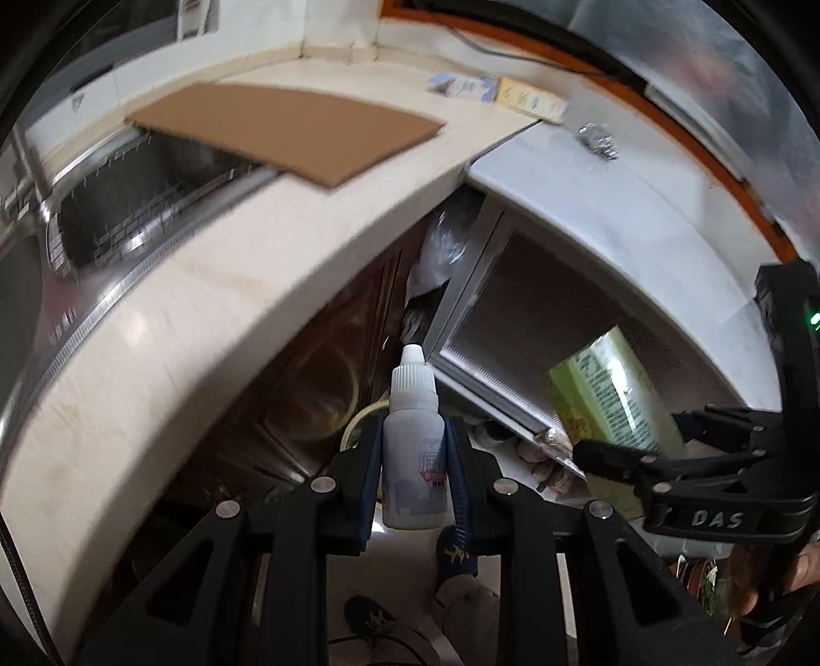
i wonder if the small white bottle is wider than 10 mm
Answer:
Yep
What's the distance from my viewpoint to the brown board?
Answer:
Approx. 215 mm
How far apart, point to point, are the small white bottle at 414,465 and the brown board at 323,137?
Answer:
Approx. 253 mm
